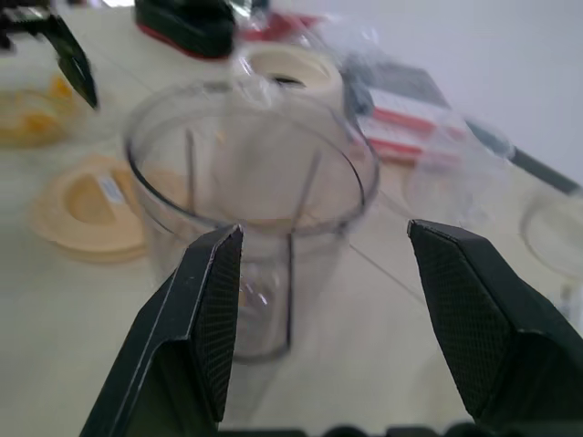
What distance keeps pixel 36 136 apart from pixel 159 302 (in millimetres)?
439

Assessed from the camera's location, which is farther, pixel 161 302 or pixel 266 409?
pixel 266 409

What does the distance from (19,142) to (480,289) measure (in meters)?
0.474

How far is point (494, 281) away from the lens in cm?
6.5

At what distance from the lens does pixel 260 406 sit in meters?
0.261

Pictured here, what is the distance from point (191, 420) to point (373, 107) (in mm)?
524

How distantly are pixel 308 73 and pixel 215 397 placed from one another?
0.353m

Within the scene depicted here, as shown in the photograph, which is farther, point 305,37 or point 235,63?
point 305,37

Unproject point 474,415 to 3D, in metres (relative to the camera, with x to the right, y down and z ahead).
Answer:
(0.036, 0.038, 0.069)

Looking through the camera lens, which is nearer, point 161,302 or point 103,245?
point 161,302

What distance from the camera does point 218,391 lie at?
69 mm

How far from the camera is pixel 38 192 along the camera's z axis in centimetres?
35.1

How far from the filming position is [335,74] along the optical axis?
358mm

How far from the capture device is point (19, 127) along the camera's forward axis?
0.386 m

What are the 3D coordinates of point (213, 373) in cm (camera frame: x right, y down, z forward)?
(-1.5, 2.9, 6.7)

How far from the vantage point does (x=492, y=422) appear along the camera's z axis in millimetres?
65

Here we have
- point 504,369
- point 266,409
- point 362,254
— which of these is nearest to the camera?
point 504,369

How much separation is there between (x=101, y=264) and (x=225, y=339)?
0.284 metres

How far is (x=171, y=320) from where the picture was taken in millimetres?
60

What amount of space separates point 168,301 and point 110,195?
31.3 centimetres

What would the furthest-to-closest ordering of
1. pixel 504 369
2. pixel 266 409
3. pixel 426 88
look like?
1. pixel 426 88
2. pixel 266 409
3. pixel 504 369

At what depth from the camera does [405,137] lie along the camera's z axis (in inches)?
20.07

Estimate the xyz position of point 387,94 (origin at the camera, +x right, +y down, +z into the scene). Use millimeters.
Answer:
(154, -199, 575)
